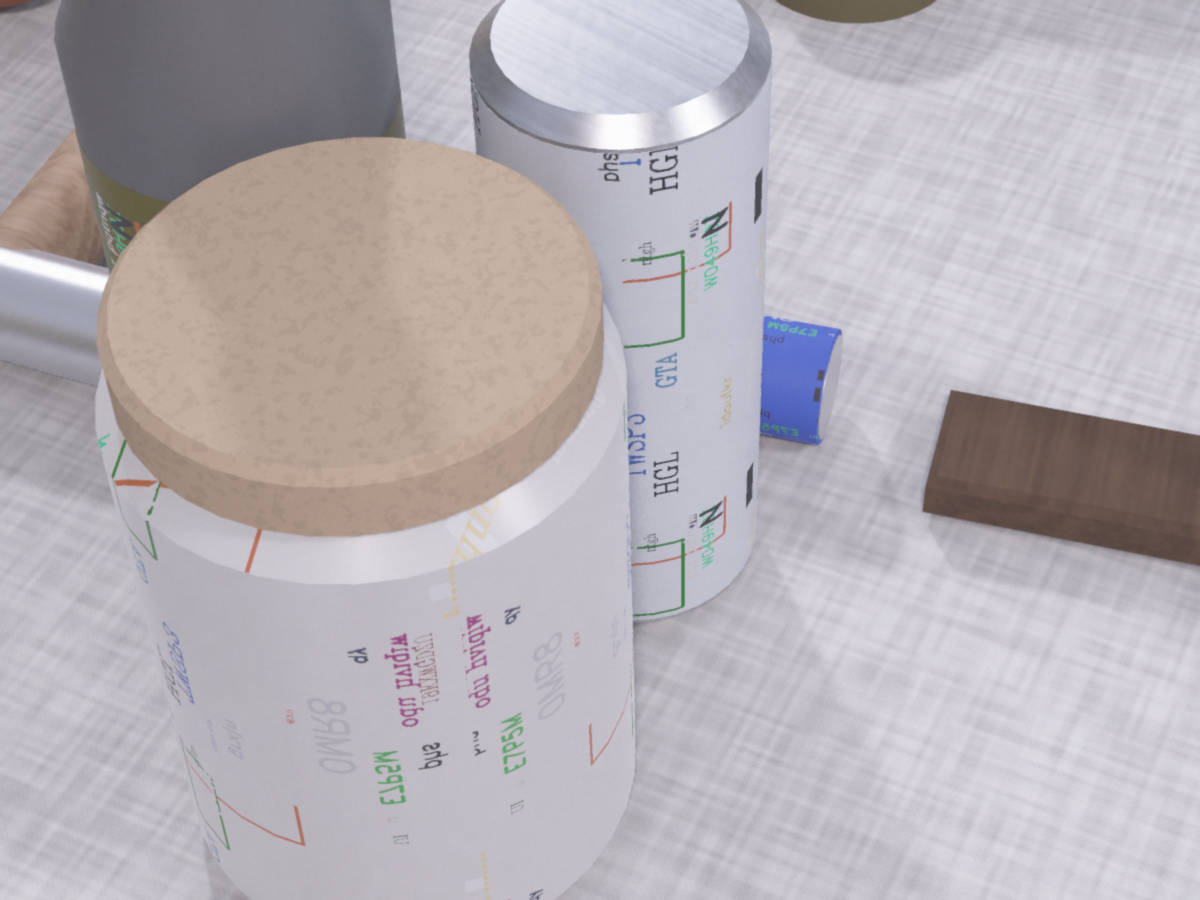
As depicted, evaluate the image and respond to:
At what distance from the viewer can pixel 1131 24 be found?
0.63 metres

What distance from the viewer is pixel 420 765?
1.292 ft

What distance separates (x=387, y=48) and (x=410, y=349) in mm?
78

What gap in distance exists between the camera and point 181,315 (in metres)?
0.37

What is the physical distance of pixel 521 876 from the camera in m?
0.43

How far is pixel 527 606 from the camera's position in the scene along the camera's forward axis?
1.238 feet

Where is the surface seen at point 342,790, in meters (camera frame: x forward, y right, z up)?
(0.398, -0.043, -0.057)

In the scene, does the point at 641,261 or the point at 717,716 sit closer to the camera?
the point at 641,261

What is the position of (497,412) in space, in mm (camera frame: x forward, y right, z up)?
(354, -15, 6)

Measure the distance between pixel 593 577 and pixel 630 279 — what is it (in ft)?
0.19

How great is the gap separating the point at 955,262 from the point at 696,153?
0.588 feet

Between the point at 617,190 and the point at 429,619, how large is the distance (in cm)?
8.4

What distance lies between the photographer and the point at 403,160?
1.295 feet

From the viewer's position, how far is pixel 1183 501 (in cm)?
49.6

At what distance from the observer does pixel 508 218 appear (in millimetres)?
384

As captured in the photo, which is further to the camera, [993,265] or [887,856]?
[993,265]

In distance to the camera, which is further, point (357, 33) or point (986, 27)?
point (986, 27)
